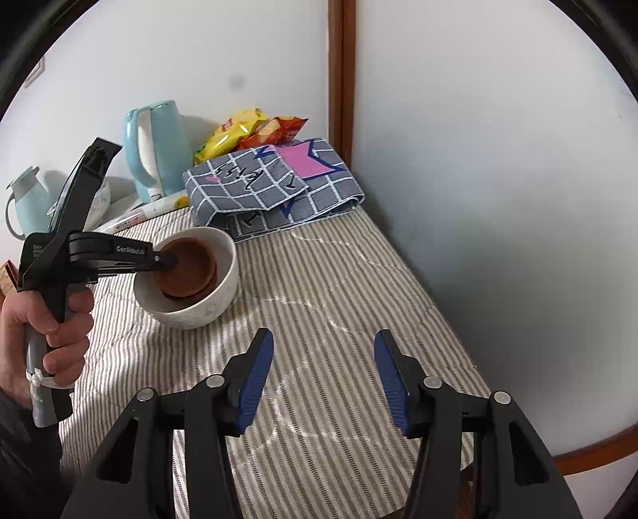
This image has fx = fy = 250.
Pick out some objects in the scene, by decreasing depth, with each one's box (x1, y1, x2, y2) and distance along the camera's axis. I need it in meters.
- yellow snack bag: [194, 109, 268, 165], 0.411 m
- red snack bag: [235, 116, 307, 151], 0.394 m
- gray plaid cloth: [183, 138, 364, 242], 0.346 m
- light blue kettle: [124, 101, 193, 203], 0.340 m
- white ceramic bowl: [134, 227, 239, 329], 0.182 m
- gray plaid cloth: [59, 207, 490, 519], 0.171 m

